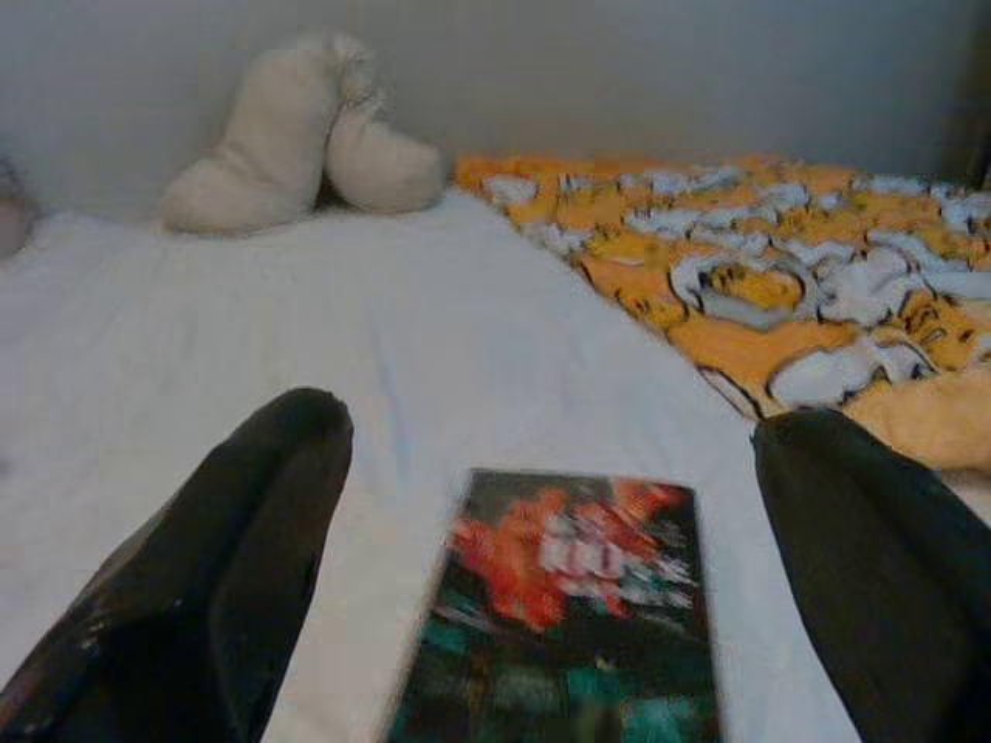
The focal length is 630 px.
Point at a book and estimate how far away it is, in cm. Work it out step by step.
Pixel: (565, 606)
Edge pixels: (432, 606), (705, 606)
Apparent size = 705 - 432 = 273 px
Real size ≈ 13.4 cm
Depth = focal length · real size / apparent size = 630 · 13.4 / 273 = 30.9 cm
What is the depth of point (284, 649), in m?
0.079
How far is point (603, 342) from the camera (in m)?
0.603
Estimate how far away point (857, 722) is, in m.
0.078
